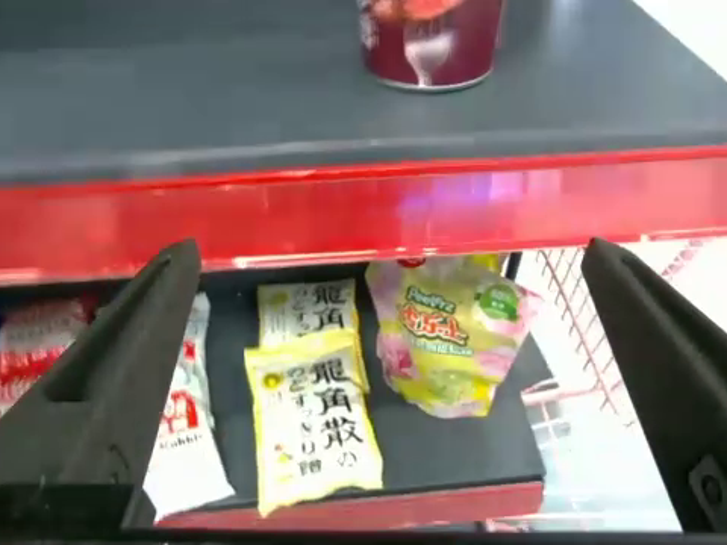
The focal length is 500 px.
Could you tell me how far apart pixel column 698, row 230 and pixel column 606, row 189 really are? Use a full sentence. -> The actual distance between pixel column 698, row 230 and pixel column 606, row 189 is close to 5.6 cm.
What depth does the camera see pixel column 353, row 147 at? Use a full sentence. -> Pixel column 353, row 147 lies at roughly 22.0 cm from the camera.
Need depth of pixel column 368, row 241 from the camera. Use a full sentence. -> Seen from the camera, pixel column 368, row 241 lies at a depth of 23.9 cm.
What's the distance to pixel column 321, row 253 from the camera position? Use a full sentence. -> Along the camera's viewing axis, pixel column 321, row 253 is 23.8 cm out.
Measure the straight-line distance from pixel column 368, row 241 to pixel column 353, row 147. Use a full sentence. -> From pixel column 368, row 241 to pixel column 353, row 147 it is 4.5 cm.
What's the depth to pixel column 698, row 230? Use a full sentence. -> The distance between the camera and pixel column 698, row 230 comes out to 24.4 cm.
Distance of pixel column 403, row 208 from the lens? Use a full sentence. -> From where the picture was taken, pixel column 403, row 208 is about 23.0 cm away.
